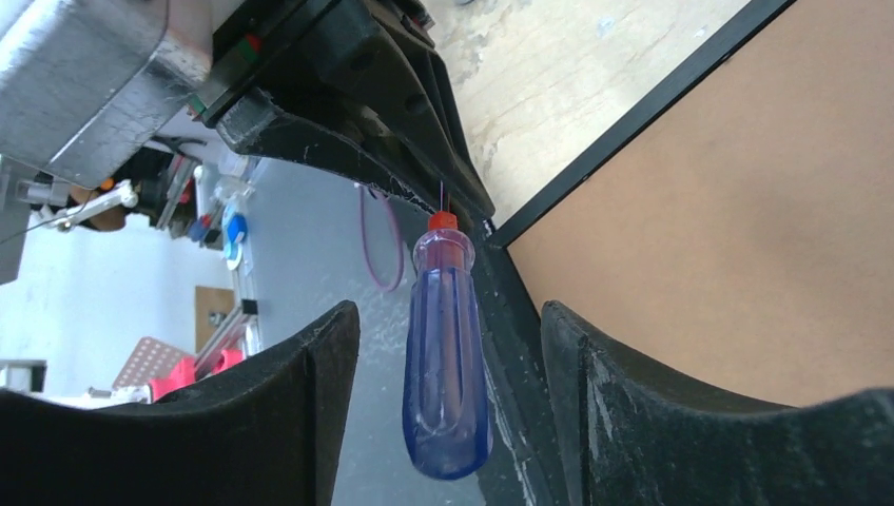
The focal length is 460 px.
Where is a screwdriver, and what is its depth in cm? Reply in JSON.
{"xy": [448, 436], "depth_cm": 10.3}
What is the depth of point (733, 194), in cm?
28.3
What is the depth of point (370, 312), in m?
0.564
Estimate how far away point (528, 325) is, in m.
0.380
